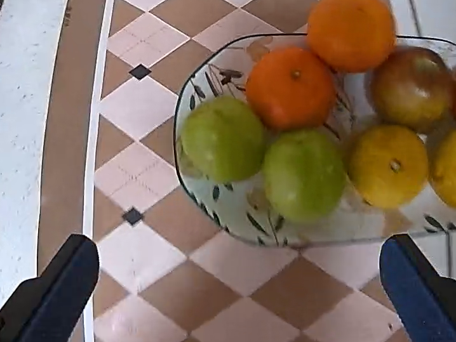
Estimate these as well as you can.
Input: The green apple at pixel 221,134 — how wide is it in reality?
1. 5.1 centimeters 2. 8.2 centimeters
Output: 1
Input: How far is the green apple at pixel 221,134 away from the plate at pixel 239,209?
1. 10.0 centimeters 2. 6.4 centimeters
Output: 2
